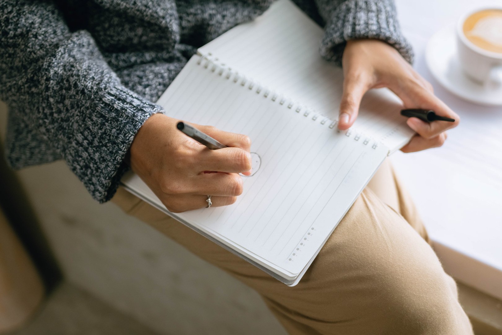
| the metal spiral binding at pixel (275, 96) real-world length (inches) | 8 |
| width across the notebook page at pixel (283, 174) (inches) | 6 |
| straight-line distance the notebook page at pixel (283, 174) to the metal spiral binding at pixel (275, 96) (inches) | 3 |
